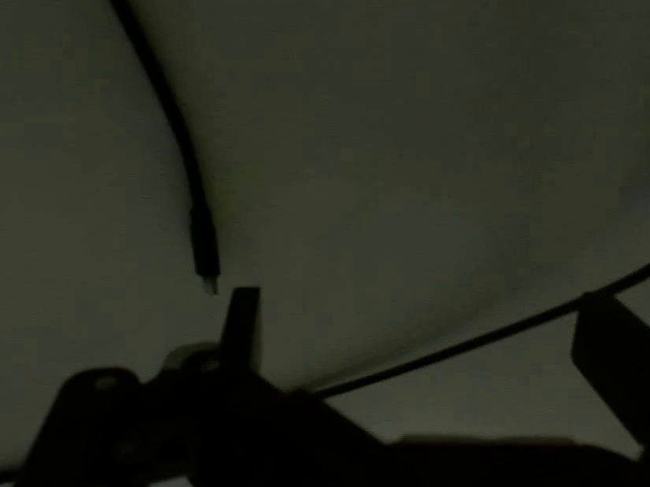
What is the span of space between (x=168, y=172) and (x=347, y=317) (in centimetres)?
7.1

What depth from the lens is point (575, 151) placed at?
0.542 feet

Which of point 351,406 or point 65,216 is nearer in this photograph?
point 65,216

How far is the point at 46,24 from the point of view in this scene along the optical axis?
0.444ft

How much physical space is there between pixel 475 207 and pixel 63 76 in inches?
4.56

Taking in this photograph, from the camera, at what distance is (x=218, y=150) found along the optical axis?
0.154 meters

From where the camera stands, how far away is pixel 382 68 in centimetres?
14.8

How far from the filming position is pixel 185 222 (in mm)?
163

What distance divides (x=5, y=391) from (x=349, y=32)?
152 millimetres

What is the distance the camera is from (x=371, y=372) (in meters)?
0.196

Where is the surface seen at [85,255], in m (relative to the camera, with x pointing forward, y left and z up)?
(0.164, 0.068, -0.003)

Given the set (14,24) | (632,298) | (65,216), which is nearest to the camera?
(14,24)

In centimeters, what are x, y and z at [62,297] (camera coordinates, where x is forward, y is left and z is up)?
(17.0, 7.7, -1.6)

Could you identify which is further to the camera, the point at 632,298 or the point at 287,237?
the point at 632,298

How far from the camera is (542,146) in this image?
163mm

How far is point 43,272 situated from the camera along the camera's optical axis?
0.543 ft

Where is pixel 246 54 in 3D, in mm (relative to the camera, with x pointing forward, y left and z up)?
(143, 19, 47)

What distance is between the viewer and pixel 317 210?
0.543 feet

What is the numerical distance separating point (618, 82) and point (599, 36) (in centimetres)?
1.4

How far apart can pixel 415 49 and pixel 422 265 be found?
0.211 feet

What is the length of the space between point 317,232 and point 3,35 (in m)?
0.093

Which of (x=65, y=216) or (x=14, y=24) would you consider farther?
(x=65, y=216)

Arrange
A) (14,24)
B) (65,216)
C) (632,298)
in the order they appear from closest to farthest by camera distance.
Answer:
1. (14,24)
2. (65,216)
3. (632,298)
